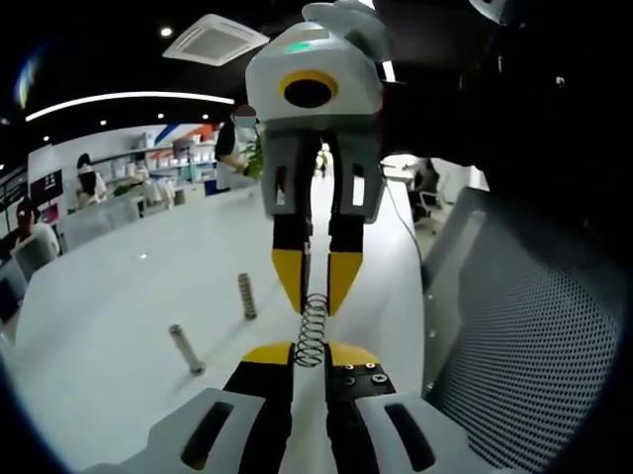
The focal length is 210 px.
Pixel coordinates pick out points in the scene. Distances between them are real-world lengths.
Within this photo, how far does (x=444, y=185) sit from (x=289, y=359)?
4.637 m

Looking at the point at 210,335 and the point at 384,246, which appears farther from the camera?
the point at 384,246

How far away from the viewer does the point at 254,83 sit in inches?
3.06

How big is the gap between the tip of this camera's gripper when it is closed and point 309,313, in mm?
29

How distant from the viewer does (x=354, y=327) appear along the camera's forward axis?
22.0 centimetres

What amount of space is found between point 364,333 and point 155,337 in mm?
250

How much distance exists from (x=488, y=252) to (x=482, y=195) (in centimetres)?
10.5

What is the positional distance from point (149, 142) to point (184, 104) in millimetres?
1171

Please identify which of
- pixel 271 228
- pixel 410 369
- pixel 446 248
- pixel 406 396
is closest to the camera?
pixel 406 396

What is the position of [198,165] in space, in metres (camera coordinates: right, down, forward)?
(-2.474, -1.693, 3.756)

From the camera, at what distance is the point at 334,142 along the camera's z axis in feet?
0.422

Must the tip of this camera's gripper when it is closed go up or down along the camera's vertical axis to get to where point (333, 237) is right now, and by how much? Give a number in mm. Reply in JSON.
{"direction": "up", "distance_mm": 63}

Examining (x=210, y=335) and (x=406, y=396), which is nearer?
(x=406, y=396)

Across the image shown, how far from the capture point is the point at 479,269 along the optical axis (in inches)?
7.70

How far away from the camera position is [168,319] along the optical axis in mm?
215

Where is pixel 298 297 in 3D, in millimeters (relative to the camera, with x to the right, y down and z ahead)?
(-11, 36, 138)

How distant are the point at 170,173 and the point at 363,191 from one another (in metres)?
4.885

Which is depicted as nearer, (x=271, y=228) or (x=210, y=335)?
(x=210, y=335)

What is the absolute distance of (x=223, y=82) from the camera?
9.257 feet

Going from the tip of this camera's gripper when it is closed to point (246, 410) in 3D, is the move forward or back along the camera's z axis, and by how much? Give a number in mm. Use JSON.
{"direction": "back", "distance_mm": 69}

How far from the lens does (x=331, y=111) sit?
0.100 metres

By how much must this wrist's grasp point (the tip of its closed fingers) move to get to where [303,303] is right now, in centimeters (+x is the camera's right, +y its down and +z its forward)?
(-1.1, -1.8, 2.4)

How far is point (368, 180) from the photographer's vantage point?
0.410 ft

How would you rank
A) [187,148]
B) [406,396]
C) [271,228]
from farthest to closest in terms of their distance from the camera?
[187,148] → [271,228] → [406,396]

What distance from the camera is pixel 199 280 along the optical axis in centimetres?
30.8

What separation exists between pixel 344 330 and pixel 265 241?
0.309 metres

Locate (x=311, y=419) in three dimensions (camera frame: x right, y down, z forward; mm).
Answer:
(-2, 136, 120)
